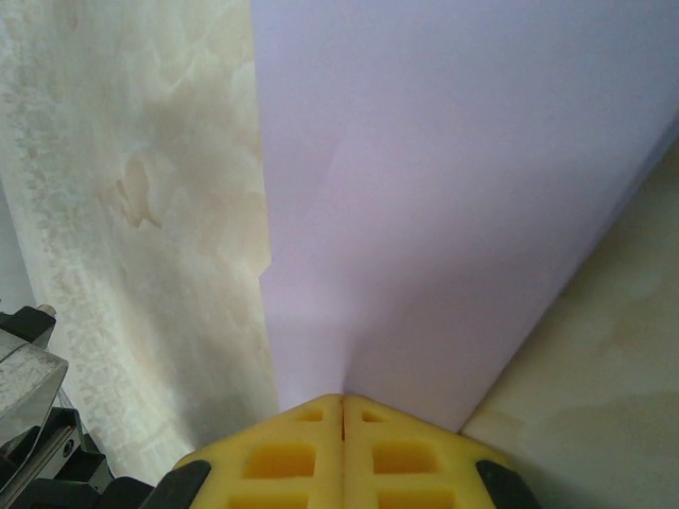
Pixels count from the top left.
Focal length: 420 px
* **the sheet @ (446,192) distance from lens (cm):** 6.5
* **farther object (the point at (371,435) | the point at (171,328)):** point at (171,328)
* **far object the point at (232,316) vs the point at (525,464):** point at (232,316)
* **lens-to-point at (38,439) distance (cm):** 13.7
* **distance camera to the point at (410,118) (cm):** 6.6
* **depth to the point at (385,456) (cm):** 7.2
